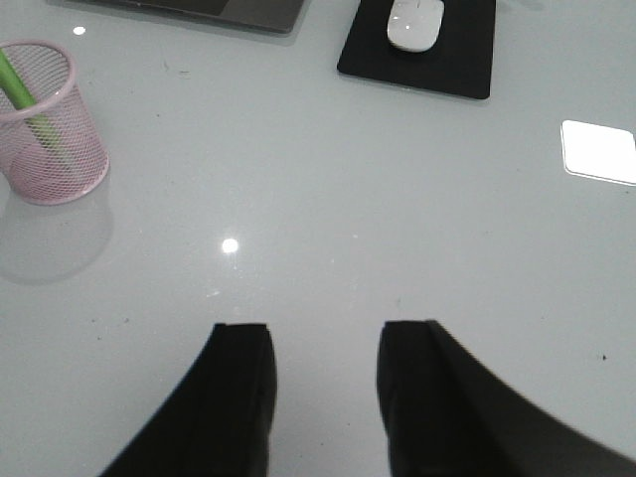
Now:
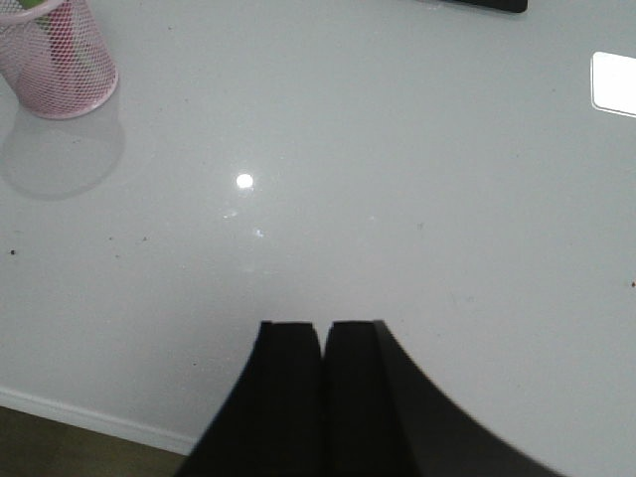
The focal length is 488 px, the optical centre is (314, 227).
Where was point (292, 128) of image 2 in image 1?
[275, 208]
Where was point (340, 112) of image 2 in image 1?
[320, 192]
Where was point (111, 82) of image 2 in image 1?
[102, 169]
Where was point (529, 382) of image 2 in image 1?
hidden
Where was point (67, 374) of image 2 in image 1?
[45, 464]
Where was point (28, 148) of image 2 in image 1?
[18, 233]
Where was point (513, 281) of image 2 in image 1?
[492, 354]
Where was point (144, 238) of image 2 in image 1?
[128, 320]
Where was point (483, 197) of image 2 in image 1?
[459, 270]
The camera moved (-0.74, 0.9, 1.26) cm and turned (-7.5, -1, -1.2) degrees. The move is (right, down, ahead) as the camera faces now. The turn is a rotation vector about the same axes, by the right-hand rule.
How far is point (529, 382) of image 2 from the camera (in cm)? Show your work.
Same point in image 1: hidden, so can't triangulate
Depth ≈ 31.1 cm
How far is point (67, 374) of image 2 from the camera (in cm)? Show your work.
Same point in image 1: (45, 464)
Lens distortion: small
Corrected for the turn = (45, 464) rotated by (7.5, 1, 1.2) degrees = (65, 383)
Parallax in y = 383 − 374 = 9 px, too small to triangulate
Depth ≈ 30.5 cm
